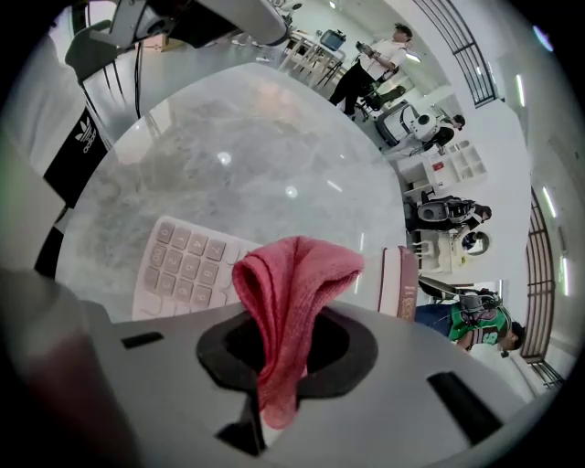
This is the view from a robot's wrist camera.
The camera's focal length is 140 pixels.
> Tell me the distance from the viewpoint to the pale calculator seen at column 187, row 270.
4.0 in
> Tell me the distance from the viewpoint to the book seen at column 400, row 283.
8.8 in
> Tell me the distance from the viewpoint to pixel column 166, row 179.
4.6 in
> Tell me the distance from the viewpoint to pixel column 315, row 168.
8.8 in
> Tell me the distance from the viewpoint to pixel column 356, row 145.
12.7 in
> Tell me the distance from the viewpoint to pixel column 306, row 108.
10.1 in
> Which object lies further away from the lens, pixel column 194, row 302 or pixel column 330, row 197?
Pixel column 330, row 197
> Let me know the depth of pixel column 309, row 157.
8.7 in
